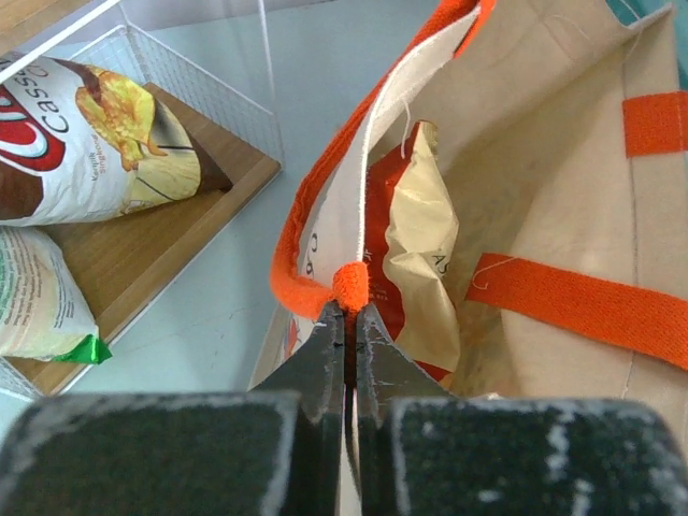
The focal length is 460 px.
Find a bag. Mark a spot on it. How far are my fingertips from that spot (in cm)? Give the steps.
Where the fingertips would meet: at (354, 317), depth ≈ 14.9 cm
Bag: at (66, 149), depth ≈ 31.1 cm
Ahead = object depth − fingertip depth = 31.1 − 14.9 = 16.2 cm
Right of the fingertips ≈ -19.7 cm
Down from the fingertips ≈ -9.3 cm
Distance = √(ahead² + right² + down²) = √(16.2² + (-19.7)² + (-9.3)²) = 27.1 cm
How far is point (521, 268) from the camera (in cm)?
30.8
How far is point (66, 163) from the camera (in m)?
0.31
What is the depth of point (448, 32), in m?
0.18
